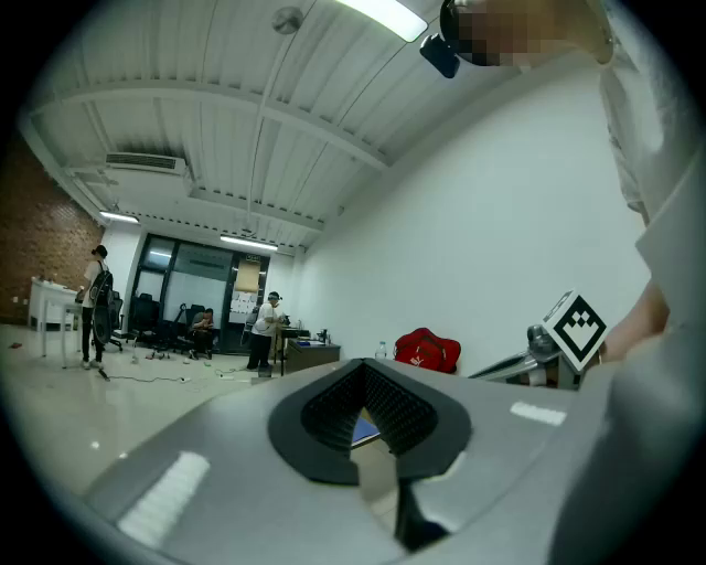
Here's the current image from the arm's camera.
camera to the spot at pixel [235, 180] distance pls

Roughly 1.9 m

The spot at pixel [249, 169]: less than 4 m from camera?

Yes

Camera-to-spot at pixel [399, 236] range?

Roughly 1.4 m

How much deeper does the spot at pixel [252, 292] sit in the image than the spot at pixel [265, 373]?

Roughly 1.6 m

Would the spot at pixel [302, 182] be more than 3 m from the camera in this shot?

No

